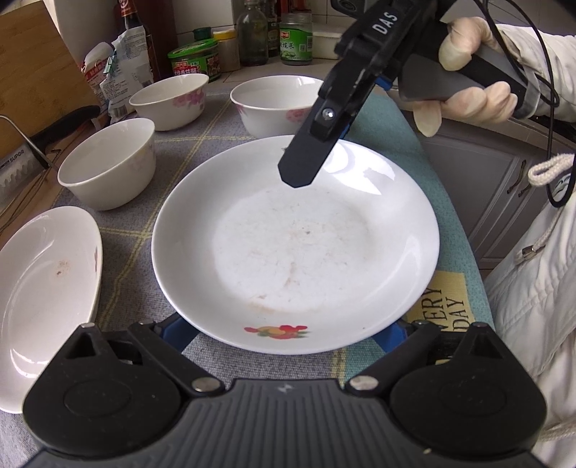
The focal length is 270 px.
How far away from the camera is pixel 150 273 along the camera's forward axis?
0.575 ft

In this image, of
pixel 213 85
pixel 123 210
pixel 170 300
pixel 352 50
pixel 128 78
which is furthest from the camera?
pixel 213 85

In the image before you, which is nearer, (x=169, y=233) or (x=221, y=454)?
(x=221, y=454)

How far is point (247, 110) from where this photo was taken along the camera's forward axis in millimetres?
226

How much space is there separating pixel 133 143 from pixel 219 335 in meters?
0.238

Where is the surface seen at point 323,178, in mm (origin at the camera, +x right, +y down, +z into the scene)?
(31, -51, 206)

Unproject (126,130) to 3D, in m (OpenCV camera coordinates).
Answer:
(-0.170, -0.120, 0.234)

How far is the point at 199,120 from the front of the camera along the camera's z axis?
321 mm

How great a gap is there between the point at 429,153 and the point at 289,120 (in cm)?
56.0

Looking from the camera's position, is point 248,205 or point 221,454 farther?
point 248,205

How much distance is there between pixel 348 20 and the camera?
709 mm

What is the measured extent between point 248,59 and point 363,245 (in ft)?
1.755

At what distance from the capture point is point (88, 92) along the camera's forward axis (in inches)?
10.74

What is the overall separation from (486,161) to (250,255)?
79.2cm

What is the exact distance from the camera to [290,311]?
0.143 m

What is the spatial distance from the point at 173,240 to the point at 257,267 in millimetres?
55

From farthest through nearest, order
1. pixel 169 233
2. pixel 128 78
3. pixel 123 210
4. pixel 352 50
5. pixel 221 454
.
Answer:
1. pixel 128 78
2. pixel 123 210
3. pixel 169 233
4. pixel 352 50
5. pixel 221 454

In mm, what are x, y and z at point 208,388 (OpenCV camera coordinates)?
(-20, 37, 59)

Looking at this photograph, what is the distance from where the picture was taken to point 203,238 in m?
0.175

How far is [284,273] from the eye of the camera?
0.160 m

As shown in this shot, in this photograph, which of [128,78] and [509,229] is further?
[509,229]

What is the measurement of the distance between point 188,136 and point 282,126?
133 millimetres

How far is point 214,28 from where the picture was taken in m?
0.448
